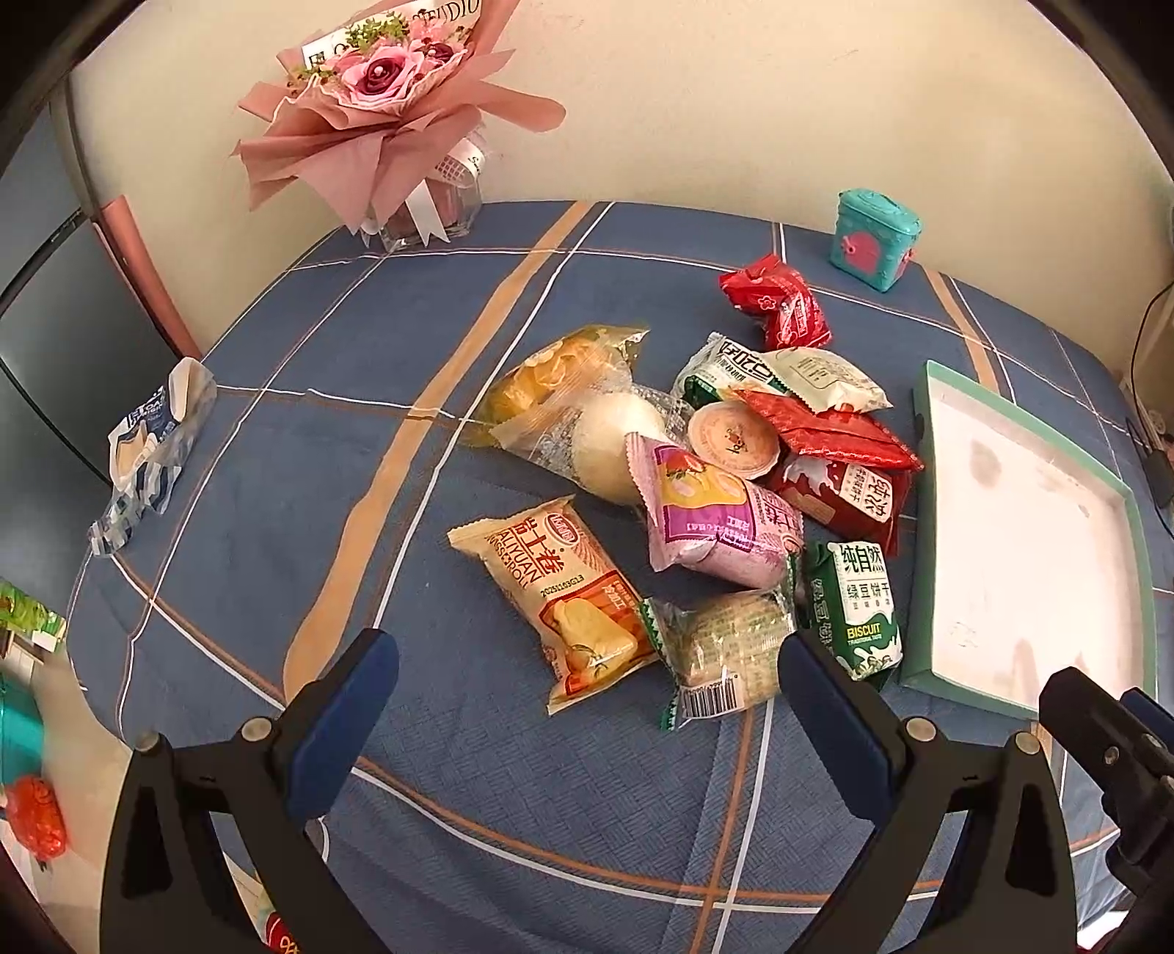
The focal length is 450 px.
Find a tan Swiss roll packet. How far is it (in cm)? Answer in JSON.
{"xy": [544, 558], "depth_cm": 19.2}
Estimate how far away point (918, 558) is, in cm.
20.2
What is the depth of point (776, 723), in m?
0.175
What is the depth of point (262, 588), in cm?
22.9
